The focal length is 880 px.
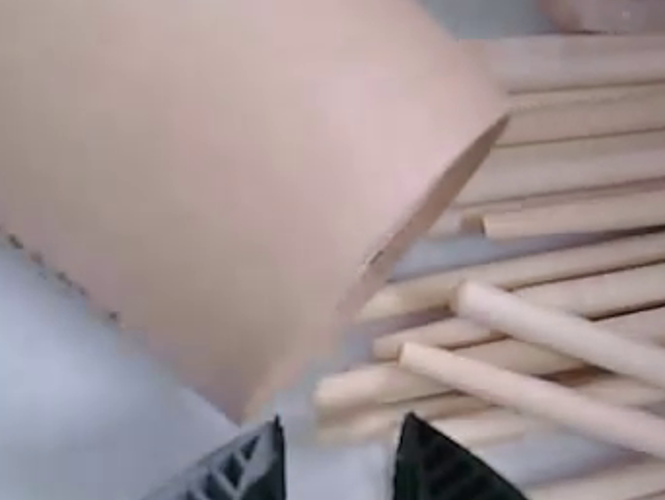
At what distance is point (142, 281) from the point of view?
0.354 feet

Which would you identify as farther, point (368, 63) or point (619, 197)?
point (619, 197)

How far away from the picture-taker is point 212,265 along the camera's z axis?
104 millimetres

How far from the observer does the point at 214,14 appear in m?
0.100

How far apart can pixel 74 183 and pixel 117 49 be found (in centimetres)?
1.7

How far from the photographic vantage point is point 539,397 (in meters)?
0.154

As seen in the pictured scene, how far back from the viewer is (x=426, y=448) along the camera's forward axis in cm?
12.3

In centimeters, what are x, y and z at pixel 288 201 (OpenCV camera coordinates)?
(-0.5, -0.6, 10.1)

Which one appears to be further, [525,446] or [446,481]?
[525,446]

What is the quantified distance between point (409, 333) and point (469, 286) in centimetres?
1.4

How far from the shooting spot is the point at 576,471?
0.529ft

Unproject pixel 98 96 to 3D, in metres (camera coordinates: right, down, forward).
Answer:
(-0.026, -0.017, 0.100)

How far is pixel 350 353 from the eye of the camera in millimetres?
166

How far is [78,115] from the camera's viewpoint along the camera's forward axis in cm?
10.1

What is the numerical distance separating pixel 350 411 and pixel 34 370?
5.8cm

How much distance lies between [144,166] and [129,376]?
68mm

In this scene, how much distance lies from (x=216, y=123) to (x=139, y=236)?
1.7cm

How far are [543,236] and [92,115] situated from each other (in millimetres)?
94

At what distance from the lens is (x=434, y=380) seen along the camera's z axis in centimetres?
15.8

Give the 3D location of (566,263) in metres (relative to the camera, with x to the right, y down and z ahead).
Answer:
(0.043, 0.003, 0.163)

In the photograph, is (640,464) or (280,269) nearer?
(280,269)
